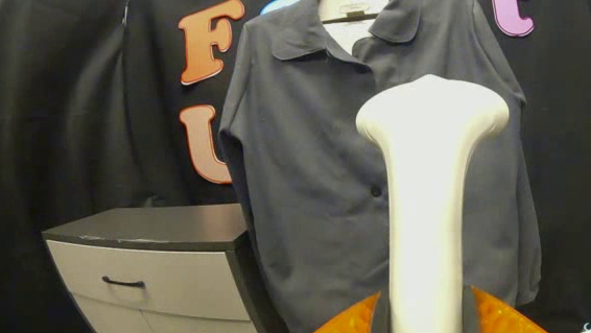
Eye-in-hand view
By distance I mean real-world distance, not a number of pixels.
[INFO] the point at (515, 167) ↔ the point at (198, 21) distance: 135.5 centimeters
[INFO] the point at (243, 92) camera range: 53.2 centimeters
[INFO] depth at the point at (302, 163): 51.9 centimeters
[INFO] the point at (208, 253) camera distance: 54.6 centimeters
